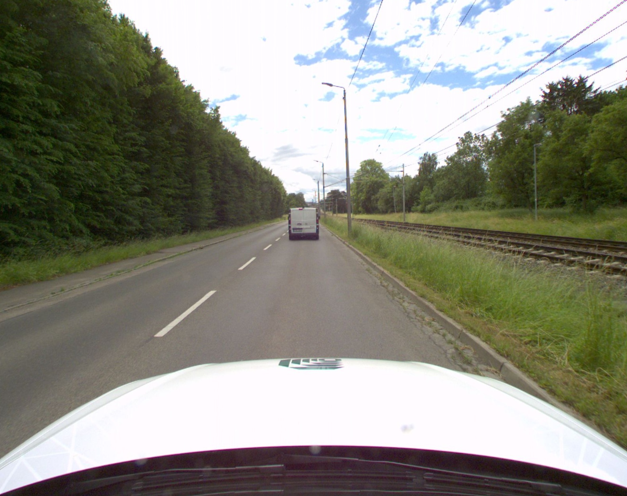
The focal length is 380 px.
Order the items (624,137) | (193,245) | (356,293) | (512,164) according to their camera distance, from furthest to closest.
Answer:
1. (512,164)
2. (624,137)
3. (193,245)
4. (356,293)

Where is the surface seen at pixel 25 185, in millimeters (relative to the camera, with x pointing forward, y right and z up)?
(12001, -9288, 2007)

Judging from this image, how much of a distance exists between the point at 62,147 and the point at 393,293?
13406 mm

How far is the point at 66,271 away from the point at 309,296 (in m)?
8.84

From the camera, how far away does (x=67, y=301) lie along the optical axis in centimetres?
752

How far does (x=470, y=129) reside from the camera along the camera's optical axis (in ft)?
223

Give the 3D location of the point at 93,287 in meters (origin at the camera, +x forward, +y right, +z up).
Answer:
(8.85, -5.08, -0.89)

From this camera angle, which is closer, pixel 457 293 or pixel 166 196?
pixel 457 293

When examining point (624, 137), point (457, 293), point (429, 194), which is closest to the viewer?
point (457, 293)

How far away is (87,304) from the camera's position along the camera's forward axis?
7.06 meters

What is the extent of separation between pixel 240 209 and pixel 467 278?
147ft

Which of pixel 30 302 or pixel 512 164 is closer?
pixel 30 302

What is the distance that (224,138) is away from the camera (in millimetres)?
34957

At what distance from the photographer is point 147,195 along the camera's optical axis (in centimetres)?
2245

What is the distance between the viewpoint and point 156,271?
11.1 m

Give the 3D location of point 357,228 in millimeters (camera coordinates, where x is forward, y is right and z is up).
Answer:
(21183, 2416, 1085)

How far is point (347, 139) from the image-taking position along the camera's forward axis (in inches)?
888

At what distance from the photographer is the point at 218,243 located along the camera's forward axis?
866 inches

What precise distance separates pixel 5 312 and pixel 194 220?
2462 cm

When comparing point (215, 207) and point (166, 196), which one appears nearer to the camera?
point (166, 196)

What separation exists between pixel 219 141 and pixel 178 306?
2968 centimetres

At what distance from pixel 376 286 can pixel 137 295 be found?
476cm

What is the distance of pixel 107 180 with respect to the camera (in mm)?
16279
